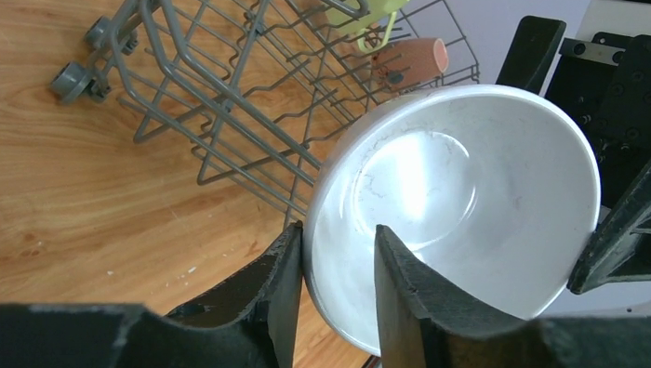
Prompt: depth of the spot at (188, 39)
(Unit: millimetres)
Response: 410 mm

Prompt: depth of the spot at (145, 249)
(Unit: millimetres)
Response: 334 mm

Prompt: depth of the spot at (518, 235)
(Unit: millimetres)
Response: 166 mm

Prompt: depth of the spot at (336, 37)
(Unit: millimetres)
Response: 620 mm

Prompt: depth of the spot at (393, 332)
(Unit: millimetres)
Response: 89 mm

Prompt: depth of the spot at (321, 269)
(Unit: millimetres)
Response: 138 mm

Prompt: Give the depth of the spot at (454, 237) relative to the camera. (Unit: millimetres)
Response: 179 mm

